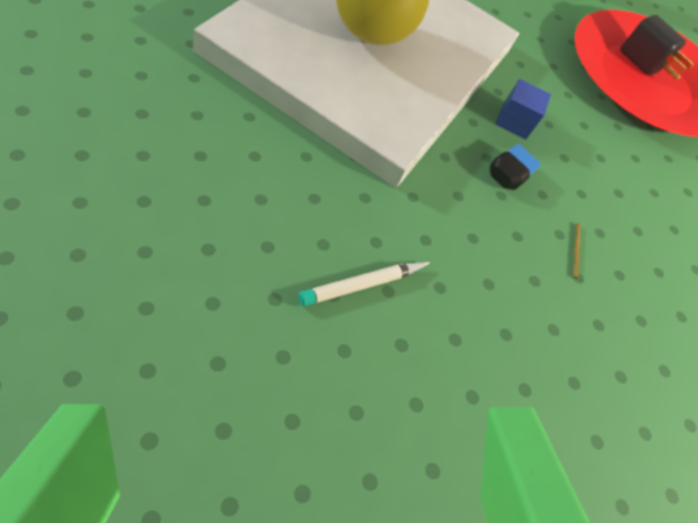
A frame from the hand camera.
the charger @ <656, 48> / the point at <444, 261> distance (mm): 313
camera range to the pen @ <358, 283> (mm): 332
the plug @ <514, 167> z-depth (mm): 400
